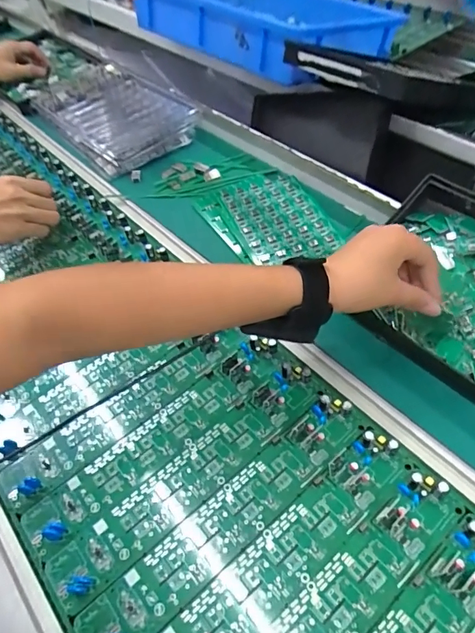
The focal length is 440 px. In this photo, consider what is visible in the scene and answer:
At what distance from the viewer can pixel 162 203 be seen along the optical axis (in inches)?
24.11

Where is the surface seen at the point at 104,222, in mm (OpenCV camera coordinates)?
(-178, -125, 586)

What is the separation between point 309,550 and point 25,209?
470mm

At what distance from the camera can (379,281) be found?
33.8 centimetres

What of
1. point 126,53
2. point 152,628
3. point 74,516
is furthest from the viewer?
point 126,53

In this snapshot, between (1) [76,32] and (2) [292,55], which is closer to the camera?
(2) [292,55]

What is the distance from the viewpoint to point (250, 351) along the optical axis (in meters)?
0.447

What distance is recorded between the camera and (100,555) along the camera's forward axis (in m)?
0.337

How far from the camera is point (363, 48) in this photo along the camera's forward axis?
723mm

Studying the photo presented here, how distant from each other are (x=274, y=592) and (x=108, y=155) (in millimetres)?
587

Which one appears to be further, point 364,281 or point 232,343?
point 232,343

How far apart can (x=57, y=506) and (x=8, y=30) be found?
122.5 cm

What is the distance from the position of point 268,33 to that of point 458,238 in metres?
0.422

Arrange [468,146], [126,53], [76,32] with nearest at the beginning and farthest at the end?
[468,146] → [126,53] → [76,32]

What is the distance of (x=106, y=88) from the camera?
77.4cm

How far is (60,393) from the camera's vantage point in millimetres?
436

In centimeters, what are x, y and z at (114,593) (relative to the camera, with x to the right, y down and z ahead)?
(-9.2, 20.8, 32.0)

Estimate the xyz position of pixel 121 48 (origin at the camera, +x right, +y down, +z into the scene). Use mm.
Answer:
(-284, -655, 1085)

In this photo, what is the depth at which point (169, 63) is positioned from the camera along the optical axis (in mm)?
1009

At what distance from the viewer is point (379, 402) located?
1.299ft

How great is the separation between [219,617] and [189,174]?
21.08 inches

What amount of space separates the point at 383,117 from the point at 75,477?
0.589 meters

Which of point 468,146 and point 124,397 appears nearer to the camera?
point 124,397
